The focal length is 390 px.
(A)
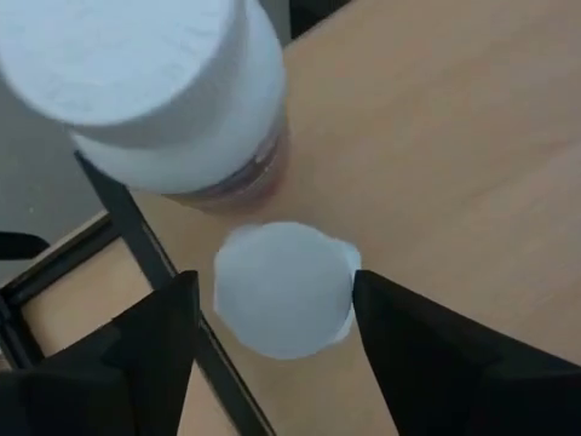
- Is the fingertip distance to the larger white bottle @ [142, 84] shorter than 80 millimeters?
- yep
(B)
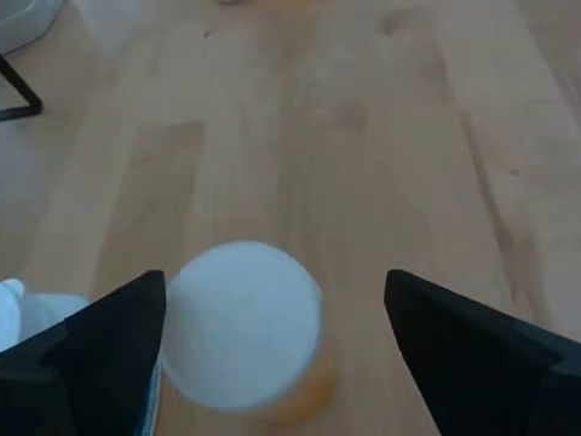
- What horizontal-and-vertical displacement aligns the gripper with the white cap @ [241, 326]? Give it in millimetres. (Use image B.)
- The planar move that aligns the end effector with the white cap @ [241, 326] is 10 millimeters left and 4 millimeters down.
